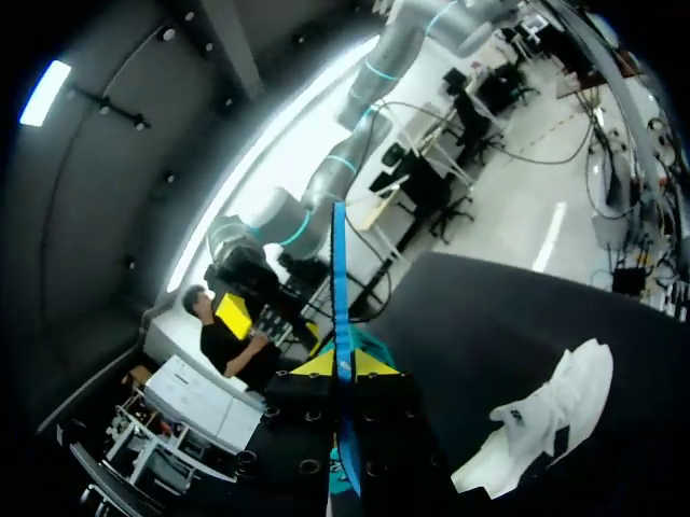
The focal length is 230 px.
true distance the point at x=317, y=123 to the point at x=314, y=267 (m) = 2.1
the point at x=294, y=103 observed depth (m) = 2.4
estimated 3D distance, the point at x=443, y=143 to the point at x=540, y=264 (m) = 2.6
